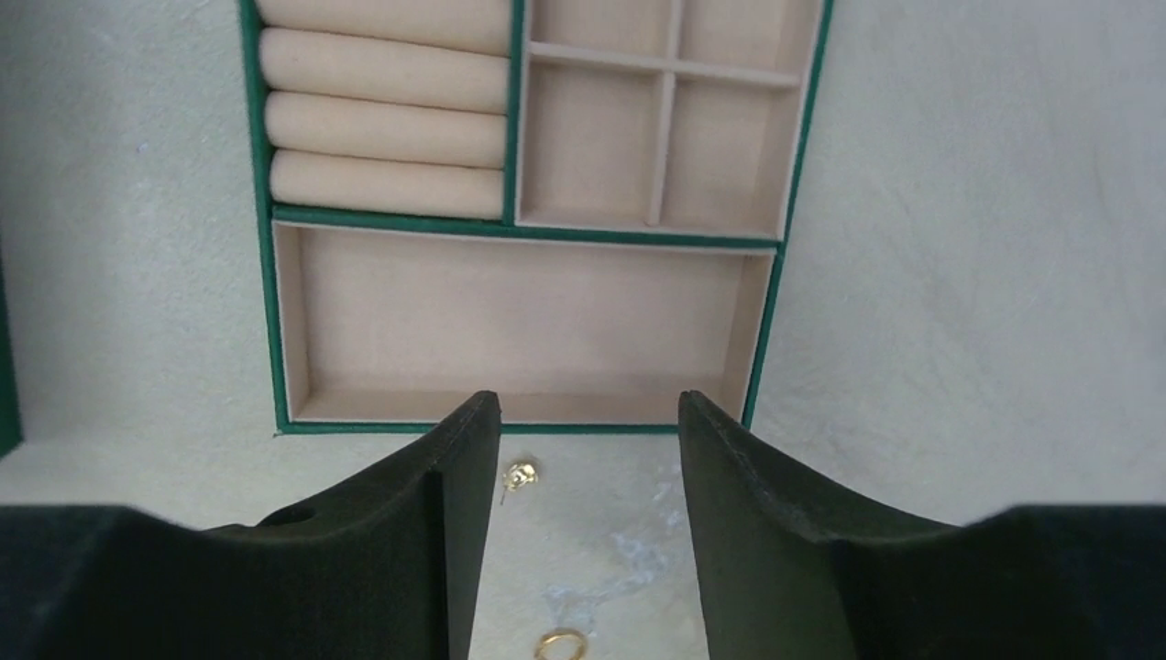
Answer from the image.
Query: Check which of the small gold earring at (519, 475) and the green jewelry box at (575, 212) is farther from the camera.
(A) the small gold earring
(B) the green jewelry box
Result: A
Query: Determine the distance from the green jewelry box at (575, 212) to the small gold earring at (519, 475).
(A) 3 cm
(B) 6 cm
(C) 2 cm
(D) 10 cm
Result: D
